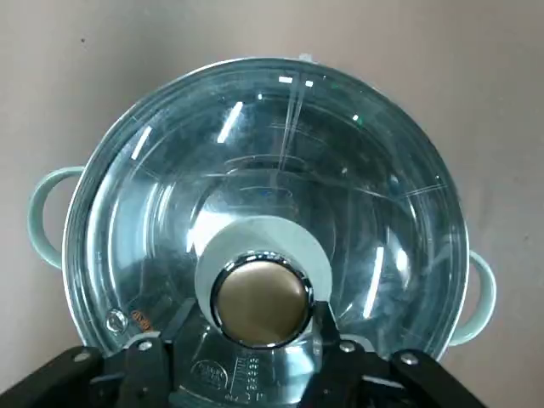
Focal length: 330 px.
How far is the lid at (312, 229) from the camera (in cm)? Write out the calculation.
Actual span ≈ 23.3 cm
Edge pixels: (65, 236), (464, 226)
Span in pixels = √((464 − 65)² + (236 − 226)²) = 399 px
Depth = focal length × actual span / span in pixels = 330 × 23.3 / 399 = 19.3 cm
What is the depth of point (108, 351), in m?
0.198
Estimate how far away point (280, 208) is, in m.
0.206
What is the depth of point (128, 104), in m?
0.318
